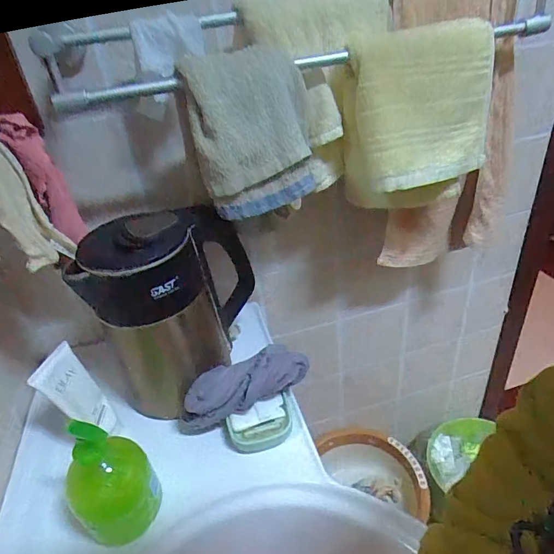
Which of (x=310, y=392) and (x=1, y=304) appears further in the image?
(x=310, y=392)

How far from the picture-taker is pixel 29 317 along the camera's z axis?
624 millimetres

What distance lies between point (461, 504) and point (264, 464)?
0.882 feet

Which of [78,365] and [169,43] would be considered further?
[78,365]

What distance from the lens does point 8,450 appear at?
500 mm

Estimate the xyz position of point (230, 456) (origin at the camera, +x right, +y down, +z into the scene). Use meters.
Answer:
(-0.058, 0.224, 0.514)

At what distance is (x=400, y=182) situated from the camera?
0.50 metres

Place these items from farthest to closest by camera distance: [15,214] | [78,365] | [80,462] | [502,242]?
[502,242], [78,365], [80,462], [15,214]

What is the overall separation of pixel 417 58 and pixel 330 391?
676 millimetres

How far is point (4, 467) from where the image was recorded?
48.2cm

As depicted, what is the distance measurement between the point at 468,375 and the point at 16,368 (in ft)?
3.01

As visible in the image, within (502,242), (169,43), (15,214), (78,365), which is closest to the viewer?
(15,214)

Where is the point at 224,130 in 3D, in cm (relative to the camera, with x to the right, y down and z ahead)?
(-5.7, -15.7, 44.2)

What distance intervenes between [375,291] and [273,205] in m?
0.38

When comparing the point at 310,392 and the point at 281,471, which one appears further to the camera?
the point at 310,392

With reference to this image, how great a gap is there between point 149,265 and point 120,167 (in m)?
0.21

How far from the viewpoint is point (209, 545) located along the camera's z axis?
1.550ft

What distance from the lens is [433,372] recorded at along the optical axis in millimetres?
955

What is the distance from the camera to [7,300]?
59.9 cm

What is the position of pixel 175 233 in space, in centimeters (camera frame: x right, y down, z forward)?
(-12.2, -5.2, 49.1)

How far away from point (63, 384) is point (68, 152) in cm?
30.7

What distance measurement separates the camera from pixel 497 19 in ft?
1.61

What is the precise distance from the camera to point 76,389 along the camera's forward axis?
0.49 m
